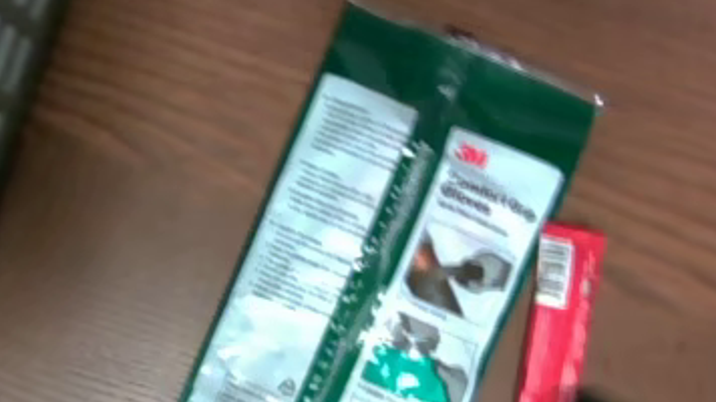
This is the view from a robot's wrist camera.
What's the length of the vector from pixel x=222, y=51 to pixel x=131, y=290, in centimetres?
Around 13.4 centimeters, point to point.
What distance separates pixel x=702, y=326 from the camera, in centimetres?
It's roughly 35.5 centimeters from the lens.
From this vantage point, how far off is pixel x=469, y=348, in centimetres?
Roughly 33.3 centimeters from the viewpoint.
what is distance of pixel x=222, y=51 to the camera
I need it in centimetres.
33.6 centimeters or so.
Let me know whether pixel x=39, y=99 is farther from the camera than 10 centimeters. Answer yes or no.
yes
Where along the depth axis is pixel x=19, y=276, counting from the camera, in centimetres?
Pixel x=19, y=276 sits about 32.4 centimeters away.
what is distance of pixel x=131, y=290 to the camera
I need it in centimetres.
About 33.0 centimeters from the camera.
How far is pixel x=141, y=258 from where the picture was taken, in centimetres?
The camera is 33.1 centimeters from pixel x=141, y=258.
